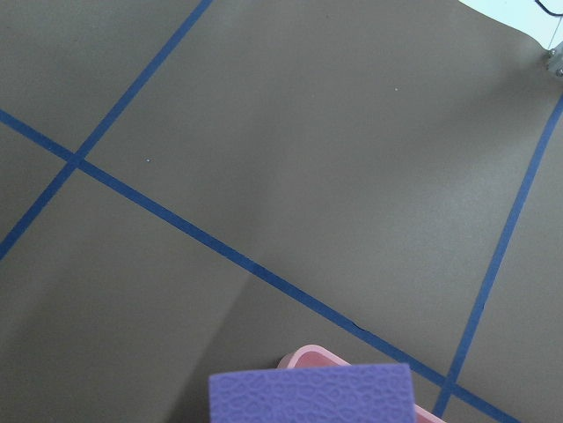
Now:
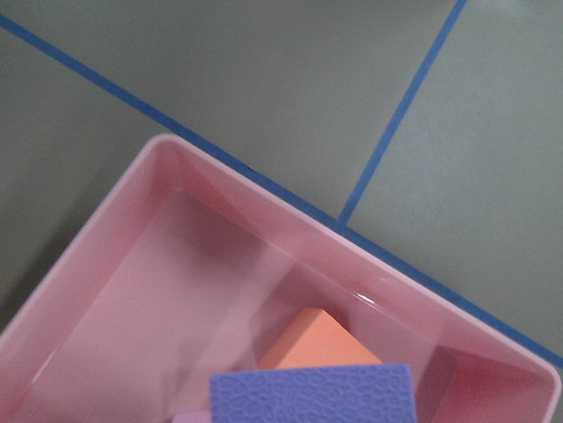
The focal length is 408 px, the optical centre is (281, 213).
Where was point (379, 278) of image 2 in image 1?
out of view
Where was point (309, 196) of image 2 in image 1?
[416, 354]
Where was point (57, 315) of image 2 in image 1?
out of view
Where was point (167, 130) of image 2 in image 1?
[275, 291]
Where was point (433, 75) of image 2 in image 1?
[528, 215]
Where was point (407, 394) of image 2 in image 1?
moved
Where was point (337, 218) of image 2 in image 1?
[445, 375]
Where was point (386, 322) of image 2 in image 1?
out of view
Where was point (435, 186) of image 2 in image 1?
[541, 334]
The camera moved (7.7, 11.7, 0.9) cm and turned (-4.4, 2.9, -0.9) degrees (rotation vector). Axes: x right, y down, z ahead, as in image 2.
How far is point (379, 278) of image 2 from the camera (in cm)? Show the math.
Match in image 1: out of view, so can't triangulate
Depth ≈ 29.2 cm
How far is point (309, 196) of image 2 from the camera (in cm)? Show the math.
Match in image 1: (416, 354)
Lens distortion: small
With the camera's turn undone = (416, 354) rotated by (4.4, -2.9, 0.9) degrees = (389, 320)
Disparity in y = 320 − 196 = 124 px
Pixels from centre = 320 − 213 = 107 px
Depth = (focal length × move down − pixels from centre × move ahead) ÷ disparity = (408 × 11.7 − 107 × 0.9) ÷ 124 = (4773.6 − 96.3) ÷ 124 = 4677.3 ÷ 124 = 37.7 cm
